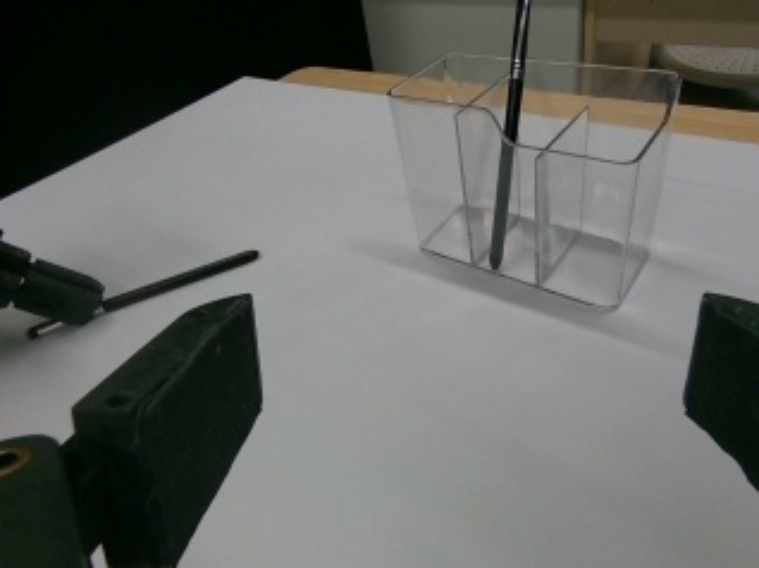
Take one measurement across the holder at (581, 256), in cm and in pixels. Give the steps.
Real span ≈ 11.4 cm
Opposite edges: (499, 275), (539, 61)
Apparent span = √((539 − 499)² + (275 − 61)²) = 218 px
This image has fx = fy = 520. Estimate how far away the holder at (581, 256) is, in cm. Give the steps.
Depth = focal length × real span ÷ apparent span = 520 × 11.4 ÷ 218 = 27.2 cm
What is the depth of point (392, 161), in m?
0.424
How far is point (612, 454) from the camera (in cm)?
20.8
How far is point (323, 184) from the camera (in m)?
0.411
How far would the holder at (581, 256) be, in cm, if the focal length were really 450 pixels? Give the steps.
Depth = focal length × real span ÷ apparent span = 450 × 11.4 ÷ 218 = 23.5 cm
